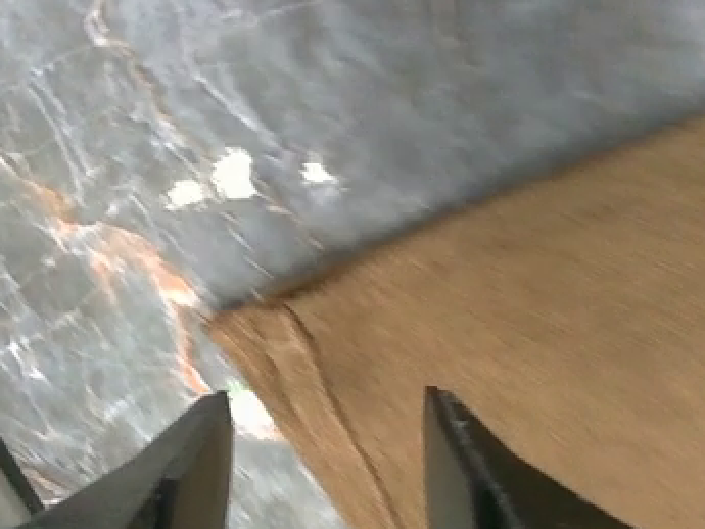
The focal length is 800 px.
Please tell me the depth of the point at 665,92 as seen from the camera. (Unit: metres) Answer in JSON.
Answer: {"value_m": 0.153}
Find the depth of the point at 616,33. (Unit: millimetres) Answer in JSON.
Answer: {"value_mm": 148}
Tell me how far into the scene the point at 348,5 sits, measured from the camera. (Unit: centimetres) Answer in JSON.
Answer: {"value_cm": 14.7}
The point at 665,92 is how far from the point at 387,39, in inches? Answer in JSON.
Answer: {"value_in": 2.1}
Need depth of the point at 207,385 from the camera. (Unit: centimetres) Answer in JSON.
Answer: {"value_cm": 19.6}
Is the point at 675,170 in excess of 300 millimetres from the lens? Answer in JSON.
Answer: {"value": false}
